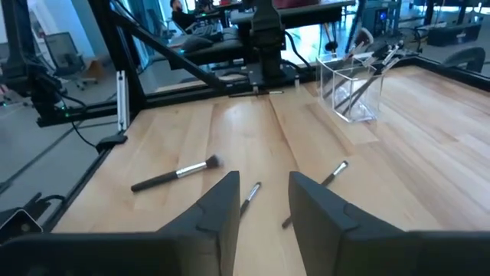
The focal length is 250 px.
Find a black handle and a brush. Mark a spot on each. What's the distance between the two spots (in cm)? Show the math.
Black handle: pixel (158, 180), depth ≈ 36.5 cm
Brush: pixel (211, 163), depth ≈ 38.2 cm
Gap across the image ≈ 7.9 cm
Depth gap = 38.2 - 36.5 = 1.7 cm
Distance = √(gap across the image² + depth gap²) = √(7.9² + 1.7²) = 8.1 cm
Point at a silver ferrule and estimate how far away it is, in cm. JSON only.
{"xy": [193, 169], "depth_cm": 37.9}
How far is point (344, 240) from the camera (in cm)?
6.1
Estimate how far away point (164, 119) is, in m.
0.577
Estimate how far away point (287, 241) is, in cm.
25.3
